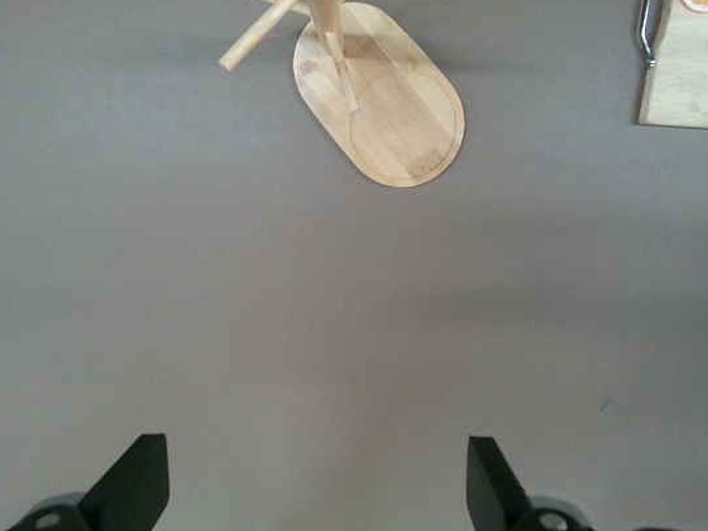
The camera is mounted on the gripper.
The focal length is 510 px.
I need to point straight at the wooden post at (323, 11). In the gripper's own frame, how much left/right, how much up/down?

10 mm to the left, then 242 mm up

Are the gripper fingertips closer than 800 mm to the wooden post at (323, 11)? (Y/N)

Y

